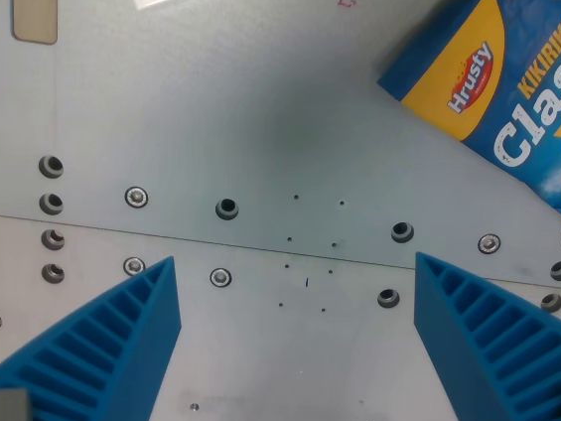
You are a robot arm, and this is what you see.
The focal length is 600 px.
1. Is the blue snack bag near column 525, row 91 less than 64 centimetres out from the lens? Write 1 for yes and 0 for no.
1
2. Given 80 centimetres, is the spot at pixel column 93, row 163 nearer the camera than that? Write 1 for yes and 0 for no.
1
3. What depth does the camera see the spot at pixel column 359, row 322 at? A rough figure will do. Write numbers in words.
forty-three centimetres
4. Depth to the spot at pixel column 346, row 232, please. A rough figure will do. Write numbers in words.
forty-one centimetres
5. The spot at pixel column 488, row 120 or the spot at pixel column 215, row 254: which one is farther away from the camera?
the spot at pixel column 215, row 254
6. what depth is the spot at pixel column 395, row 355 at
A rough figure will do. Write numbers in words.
forty-five centimetres
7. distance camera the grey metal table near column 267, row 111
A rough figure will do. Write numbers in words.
thirty-seven centimetres
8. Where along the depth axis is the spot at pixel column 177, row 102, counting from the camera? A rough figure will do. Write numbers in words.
thirty-seven centimetres
